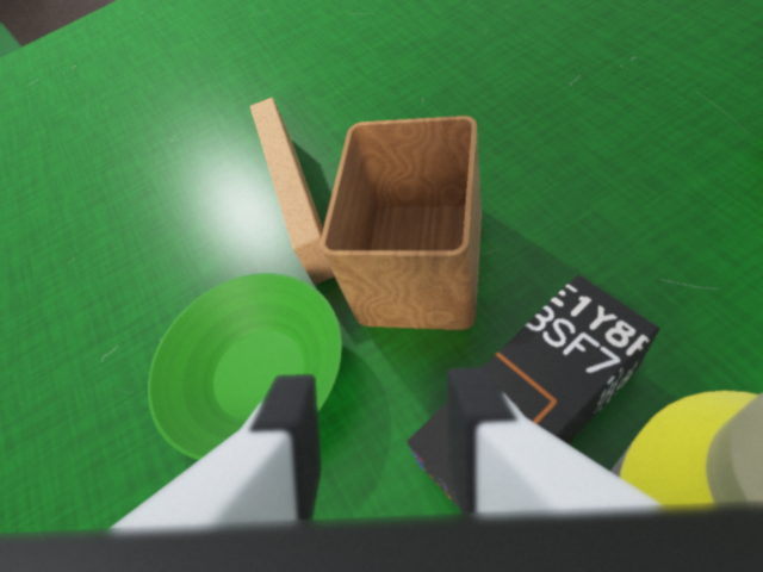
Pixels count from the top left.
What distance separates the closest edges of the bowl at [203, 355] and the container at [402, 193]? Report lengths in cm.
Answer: 0.7 cm
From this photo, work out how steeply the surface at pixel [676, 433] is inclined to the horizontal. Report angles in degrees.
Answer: 59°
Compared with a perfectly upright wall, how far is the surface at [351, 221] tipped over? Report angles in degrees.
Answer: 0°
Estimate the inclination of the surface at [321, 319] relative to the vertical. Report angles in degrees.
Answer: 50°
